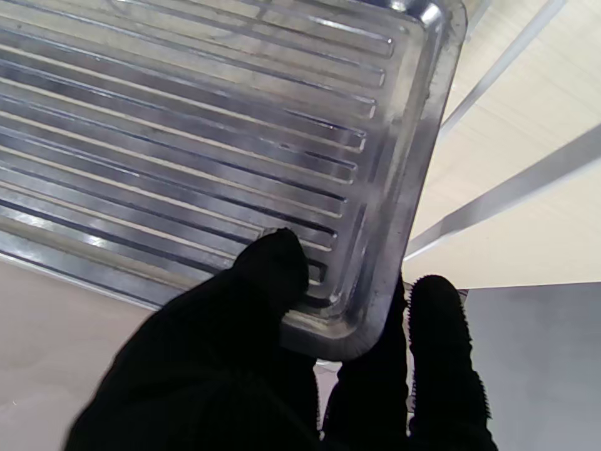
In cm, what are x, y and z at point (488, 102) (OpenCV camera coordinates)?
(11.1, -7.2, 20.5)

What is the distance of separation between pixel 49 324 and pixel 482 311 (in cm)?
81.6

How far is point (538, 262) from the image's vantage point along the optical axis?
0.39m

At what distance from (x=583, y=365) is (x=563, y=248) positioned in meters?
0.44

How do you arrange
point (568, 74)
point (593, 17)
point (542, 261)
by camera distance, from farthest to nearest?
point (542, 261) > point (568, 74) > point (593, 17)

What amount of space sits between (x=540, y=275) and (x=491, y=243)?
10.0cm

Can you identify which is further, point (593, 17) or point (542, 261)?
point (542, 261)

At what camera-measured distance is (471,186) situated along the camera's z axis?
0.29 m

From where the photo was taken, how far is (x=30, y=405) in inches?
15.13

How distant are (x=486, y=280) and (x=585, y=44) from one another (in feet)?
1.28

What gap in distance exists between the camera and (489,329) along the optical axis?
748mm

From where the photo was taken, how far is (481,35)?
17.0 cm

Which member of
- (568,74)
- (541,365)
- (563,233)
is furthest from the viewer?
(541,365)

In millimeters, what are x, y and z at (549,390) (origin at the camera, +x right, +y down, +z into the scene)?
(461, 306, 633)

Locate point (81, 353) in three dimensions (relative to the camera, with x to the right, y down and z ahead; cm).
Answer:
(-27.5, 16.1, 41.7)

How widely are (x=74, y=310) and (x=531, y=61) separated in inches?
20.34

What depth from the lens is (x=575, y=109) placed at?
0.19 metres

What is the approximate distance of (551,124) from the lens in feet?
0.68

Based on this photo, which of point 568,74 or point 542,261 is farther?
point 542,261

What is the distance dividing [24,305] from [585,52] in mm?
567

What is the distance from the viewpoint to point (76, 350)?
416 millimetres

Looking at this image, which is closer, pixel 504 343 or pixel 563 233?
pixel 563 233

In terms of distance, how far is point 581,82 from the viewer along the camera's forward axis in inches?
6.93
